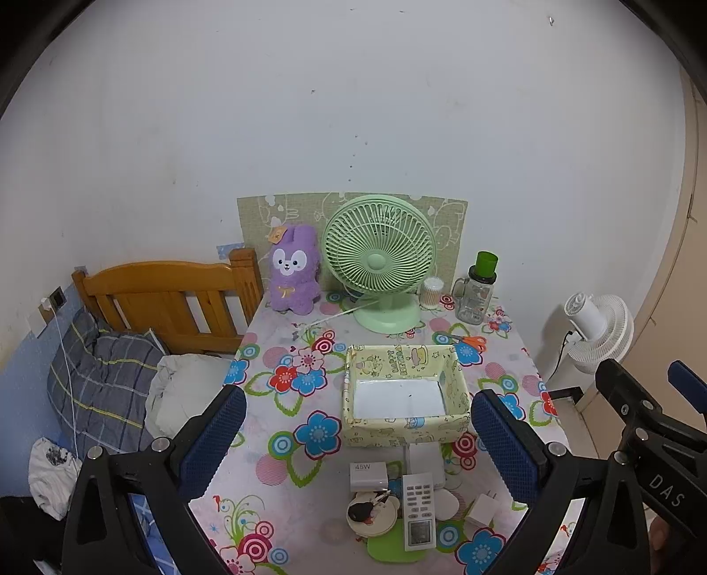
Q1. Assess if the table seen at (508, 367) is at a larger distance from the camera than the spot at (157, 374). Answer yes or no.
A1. no

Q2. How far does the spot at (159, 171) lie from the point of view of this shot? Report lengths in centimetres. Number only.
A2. 53.6

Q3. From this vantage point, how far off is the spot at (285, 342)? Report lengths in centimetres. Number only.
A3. 61.2

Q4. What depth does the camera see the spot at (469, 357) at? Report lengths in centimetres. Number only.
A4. 57.3

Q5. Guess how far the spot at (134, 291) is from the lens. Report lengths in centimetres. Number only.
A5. 73.6

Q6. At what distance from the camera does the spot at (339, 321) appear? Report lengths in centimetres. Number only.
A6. 67.3

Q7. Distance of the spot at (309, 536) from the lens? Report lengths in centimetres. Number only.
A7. 28.7

